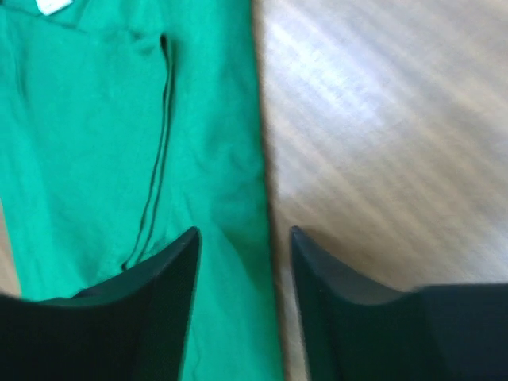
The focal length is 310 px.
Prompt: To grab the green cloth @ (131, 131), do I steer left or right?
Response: left

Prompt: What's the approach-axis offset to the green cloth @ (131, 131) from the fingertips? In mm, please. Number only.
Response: 65

